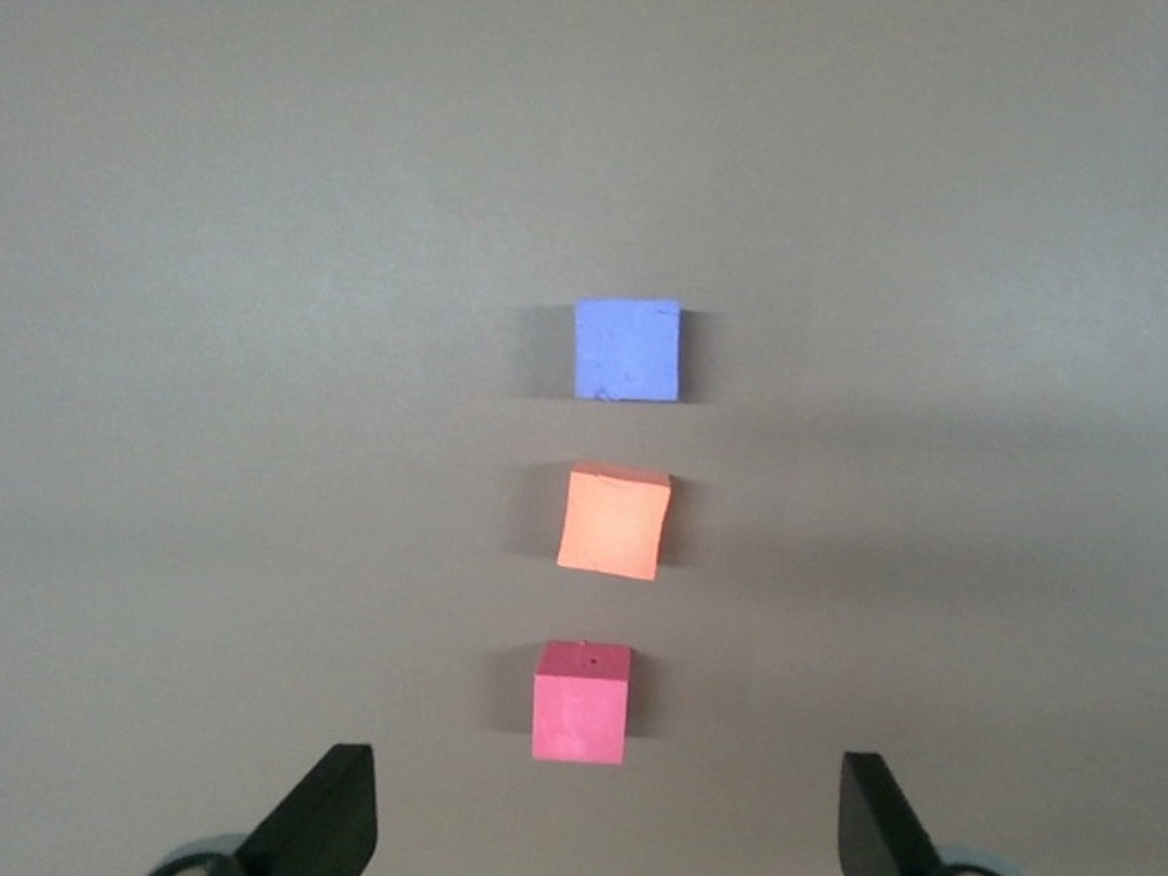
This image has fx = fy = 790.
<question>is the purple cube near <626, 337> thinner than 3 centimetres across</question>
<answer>Nope</answer>
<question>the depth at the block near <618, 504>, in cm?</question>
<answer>49.2 centimetres</answer>
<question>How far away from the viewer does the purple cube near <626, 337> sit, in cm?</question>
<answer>46.8 centimetres</answer>
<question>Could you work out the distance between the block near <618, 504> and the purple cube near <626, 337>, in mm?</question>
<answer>102 millimetres</answer>
